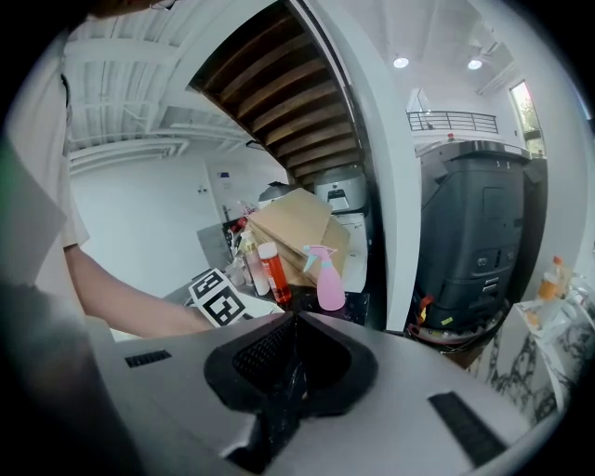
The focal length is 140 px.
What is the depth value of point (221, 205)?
roughly 100.6 inches

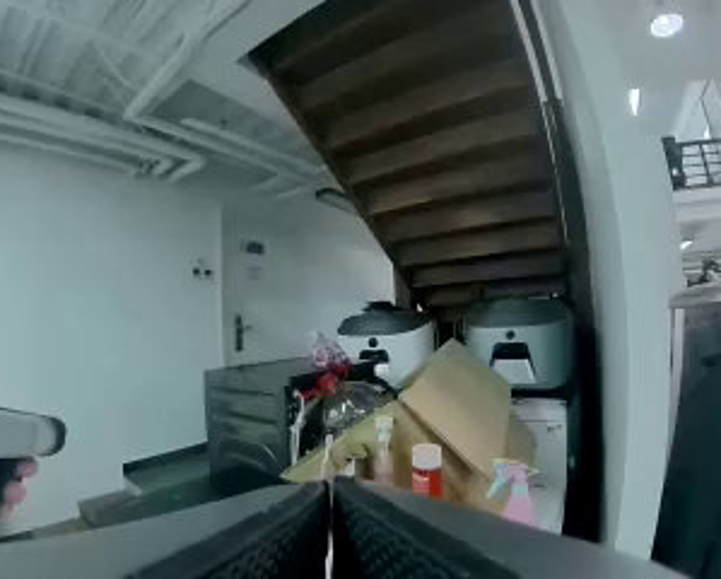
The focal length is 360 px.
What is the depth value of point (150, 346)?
roughly 93.4 inches

